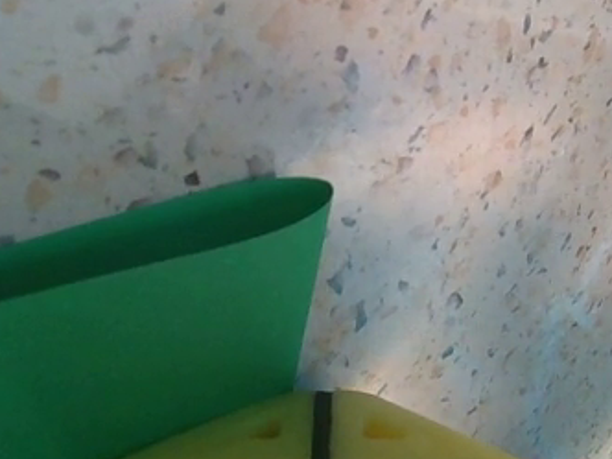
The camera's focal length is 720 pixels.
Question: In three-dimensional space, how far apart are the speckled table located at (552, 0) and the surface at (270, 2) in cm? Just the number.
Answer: 5

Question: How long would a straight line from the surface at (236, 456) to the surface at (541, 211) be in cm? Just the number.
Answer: 7

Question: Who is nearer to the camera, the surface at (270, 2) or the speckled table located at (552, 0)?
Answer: surface at (270, 2)

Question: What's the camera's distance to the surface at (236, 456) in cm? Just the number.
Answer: 7

